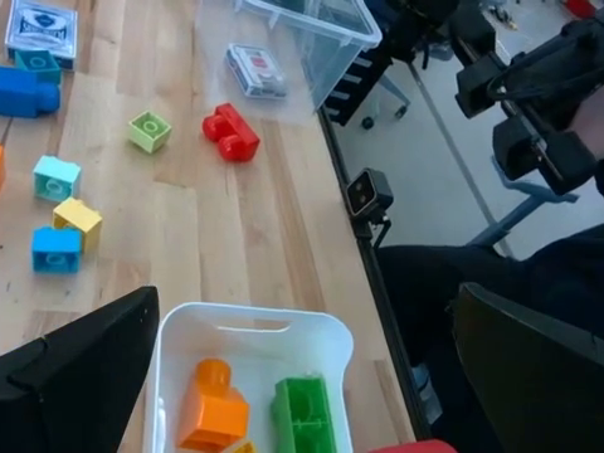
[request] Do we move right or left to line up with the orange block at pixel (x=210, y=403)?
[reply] left
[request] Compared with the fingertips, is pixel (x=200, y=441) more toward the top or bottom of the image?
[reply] bottom
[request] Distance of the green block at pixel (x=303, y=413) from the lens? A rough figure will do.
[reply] 29 cm
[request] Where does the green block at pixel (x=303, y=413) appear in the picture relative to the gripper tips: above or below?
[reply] below
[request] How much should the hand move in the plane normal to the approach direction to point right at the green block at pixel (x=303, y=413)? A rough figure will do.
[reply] right: 2 cm, down: 17 cm
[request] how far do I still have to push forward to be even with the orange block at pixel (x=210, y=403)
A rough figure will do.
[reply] 10 cm
